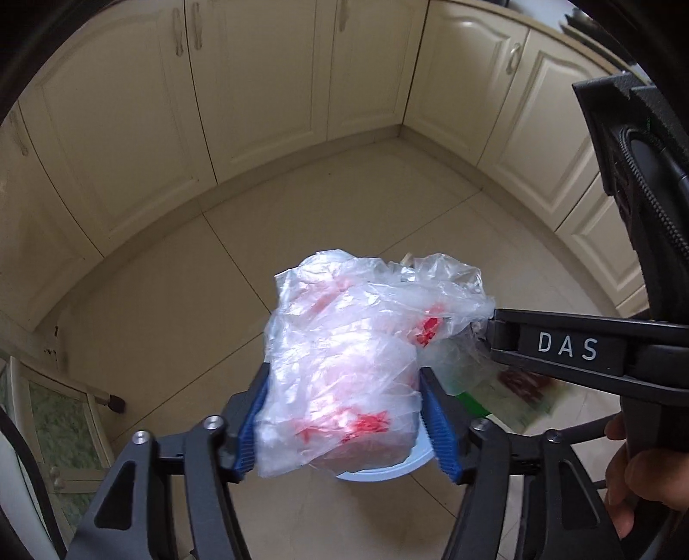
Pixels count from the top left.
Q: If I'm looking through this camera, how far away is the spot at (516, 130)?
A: approx. 28.2 inches
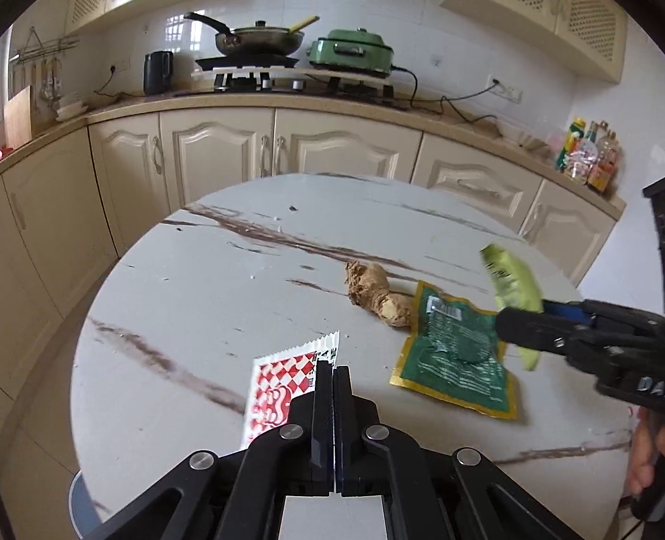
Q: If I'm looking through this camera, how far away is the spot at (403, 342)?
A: approx. 8.2 inches
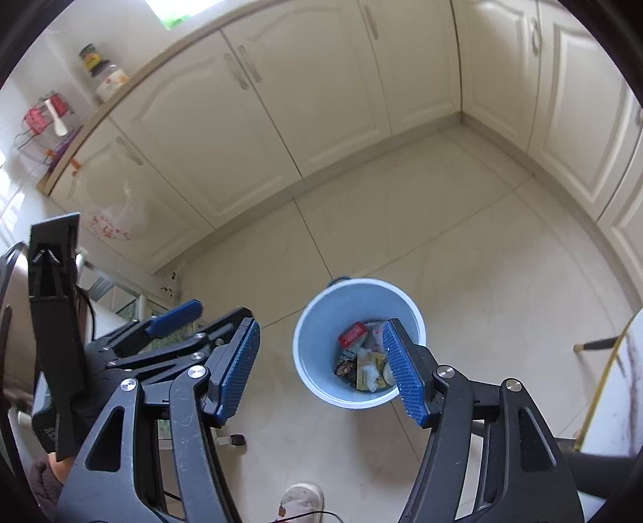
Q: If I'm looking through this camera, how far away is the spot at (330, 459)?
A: approx. 20.5 inches
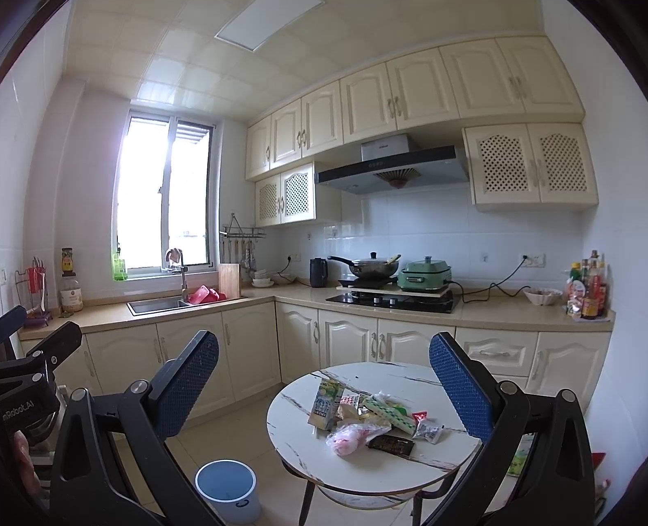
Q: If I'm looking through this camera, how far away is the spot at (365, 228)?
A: approx. 74.3 inches
